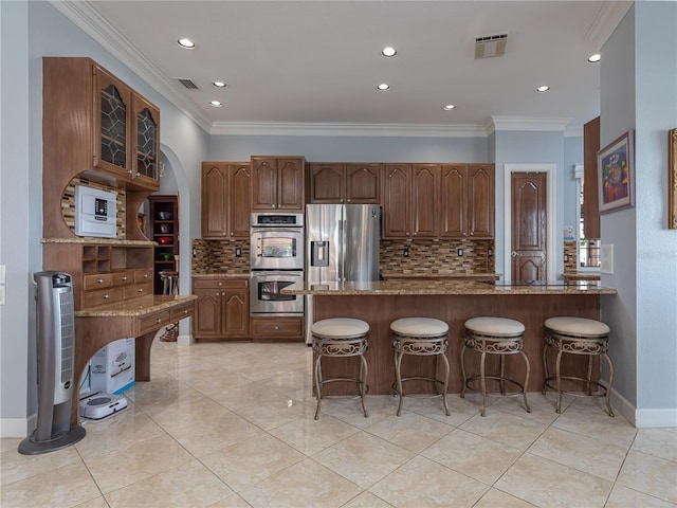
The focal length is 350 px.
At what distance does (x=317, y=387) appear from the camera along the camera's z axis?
8.26ft

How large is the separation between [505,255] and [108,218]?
4.60 meters

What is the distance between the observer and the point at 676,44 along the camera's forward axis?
2344mm

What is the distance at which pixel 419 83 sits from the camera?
12.4ft

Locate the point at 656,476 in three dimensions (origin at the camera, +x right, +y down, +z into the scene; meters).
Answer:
(1.64, 1.15, 1.82)

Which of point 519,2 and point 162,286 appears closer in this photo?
point 519,2

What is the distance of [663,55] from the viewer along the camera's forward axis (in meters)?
2.35

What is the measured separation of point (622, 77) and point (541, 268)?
2.90 meters

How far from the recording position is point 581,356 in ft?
9.50

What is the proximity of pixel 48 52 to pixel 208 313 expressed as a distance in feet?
10.2

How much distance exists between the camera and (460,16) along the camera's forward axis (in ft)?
8.91

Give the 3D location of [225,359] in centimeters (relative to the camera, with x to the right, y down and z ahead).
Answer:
(-126, 118, 394)

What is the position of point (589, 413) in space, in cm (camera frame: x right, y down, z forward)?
(181, 115, 255)

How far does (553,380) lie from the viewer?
292 centimetres

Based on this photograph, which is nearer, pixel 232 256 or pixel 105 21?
pixel 105 21

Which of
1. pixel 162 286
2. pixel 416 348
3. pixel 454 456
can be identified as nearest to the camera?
pixel 454 456

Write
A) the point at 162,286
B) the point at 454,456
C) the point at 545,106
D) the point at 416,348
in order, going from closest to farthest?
the point at 454,456 < the point at 416,348 < the point at 545,106 < the point at 162,286

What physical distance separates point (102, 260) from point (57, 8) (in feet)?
5.78

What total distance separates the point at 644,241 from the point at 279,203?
145 inches

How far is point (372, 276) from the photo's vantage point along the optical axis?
4609 mm

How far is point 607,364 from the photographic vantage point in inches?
108

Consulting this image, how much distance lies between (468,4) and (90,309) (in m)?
3.43

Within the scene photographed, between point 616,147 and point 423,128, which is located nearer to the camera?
point 616,147
